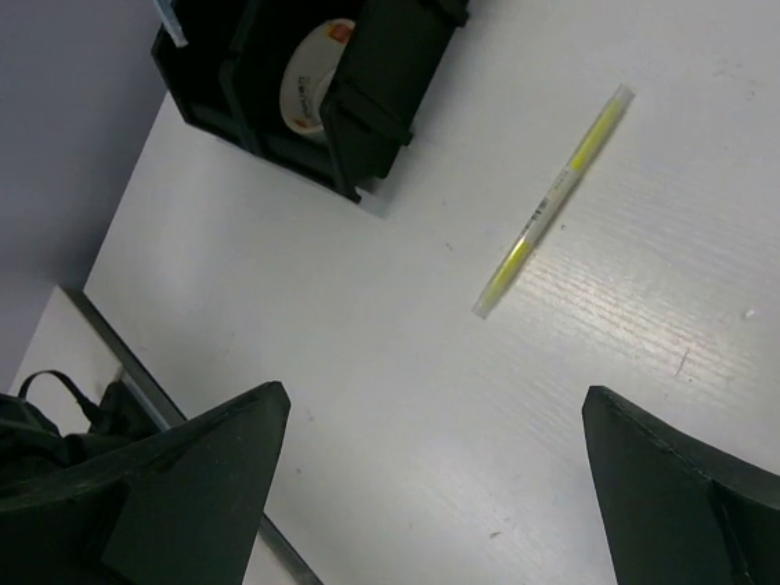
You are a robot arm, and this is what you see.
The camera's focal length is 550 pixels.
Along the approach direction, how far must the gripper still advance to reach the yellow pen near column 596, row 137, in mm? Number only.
201
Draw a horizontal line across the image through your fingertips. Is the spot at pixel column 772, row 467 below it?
yes
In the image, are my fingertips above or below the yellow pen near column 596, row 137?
below
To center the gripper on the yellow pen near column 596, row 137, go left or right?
right
